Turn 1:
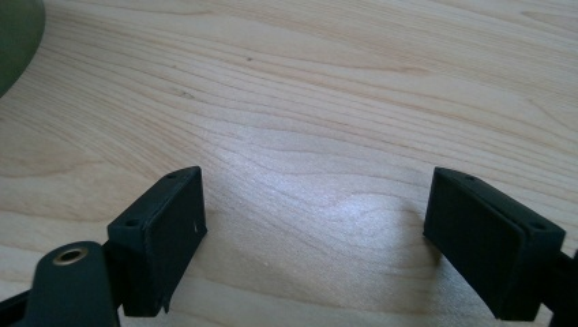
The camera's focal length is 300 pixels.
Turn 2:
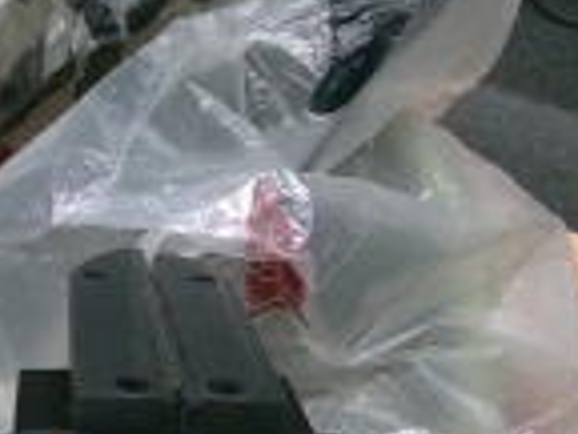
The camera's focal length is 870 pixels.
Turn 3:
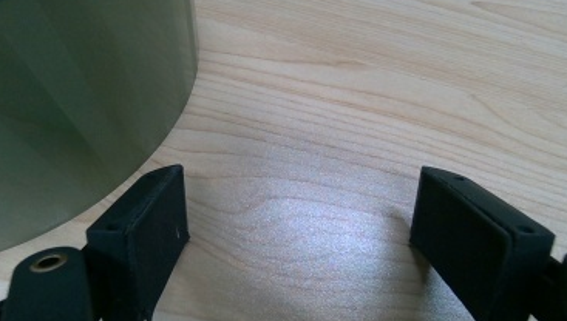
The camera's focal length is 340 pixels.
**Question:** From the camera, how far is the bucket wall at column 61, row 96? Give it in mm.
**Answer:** Looking through the camera, the bucket wall at column 61, row 96 is about 71 millimeters away.

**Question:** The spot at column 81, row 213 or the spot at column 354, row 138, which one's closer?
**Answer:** Between the spot at column 354, row 138 and the spot at column 81, row 213, the one closer to the camera is the spot at column 81, row 213.

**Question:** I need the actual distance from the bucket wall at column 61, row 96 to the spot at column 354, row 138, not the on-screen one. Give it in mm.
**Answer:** A straight line from the bucket wall at column 61, row 96 to the spot at column 354, row 138 would be 91 millimeters long.

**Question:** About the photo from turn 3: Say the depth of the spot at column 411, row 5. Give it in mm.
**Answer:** The image puts the spot at column 411, row 5 at a depth of 162 millimeters.

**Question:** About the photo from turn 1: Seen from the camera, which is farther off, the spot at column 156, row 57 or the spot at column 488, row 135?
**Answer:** Of the spot at column 156, row 57 and the spot at column 488, row 135, the more distant from the viewpoint is the spot at column 156, row 57.

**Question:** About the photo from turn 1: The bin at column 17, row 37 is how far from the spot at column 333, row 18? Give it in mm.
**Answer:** From the spot at column 333, row 18 to the bin at column 17, row 37 it is 147 millimeters.

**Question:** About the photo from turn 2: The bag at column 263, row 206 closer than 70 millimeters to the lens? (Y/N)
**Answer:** N.

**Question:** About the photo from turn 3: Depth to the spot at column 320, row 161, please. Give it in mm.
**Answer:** The z-distance from the camera to the spot at column 320, row 161 is 118 millimeters.

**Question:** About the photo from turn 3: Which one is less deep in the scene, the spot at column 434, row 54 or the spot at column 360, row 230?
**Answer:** Of the spot at column 434, row 54 and the spot at column 360, row 230, the camera is closer to the spot at column 360, row 230.

